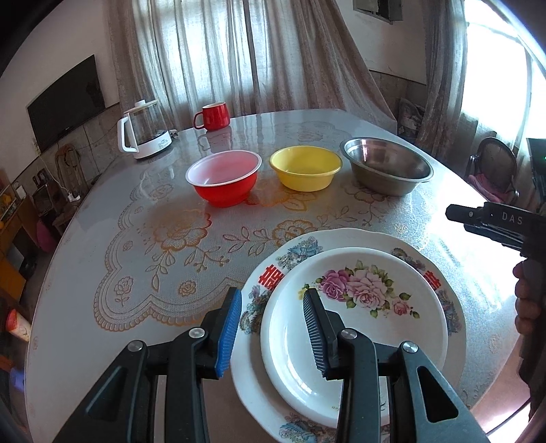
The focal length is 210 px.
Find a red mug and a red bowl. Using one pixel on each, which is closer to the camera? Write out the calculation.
Red mug: pixel (215, 114), depth ≈ 57.7 cm
Red bowl: pixel (230, 166), depth ≈ 33.8 cm
Comparison: 33.8 < 57.7
Answer: red bowl
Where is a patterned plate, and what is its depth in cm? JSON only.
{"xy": [294, 254], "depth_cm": 18.6}
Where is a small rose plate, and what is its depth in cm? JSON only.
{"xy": [379, 297], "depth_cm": 16.9}
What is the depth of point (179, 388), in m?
0.05
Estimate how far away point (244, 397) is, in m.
0.10
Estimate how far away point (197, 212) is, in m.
0.31
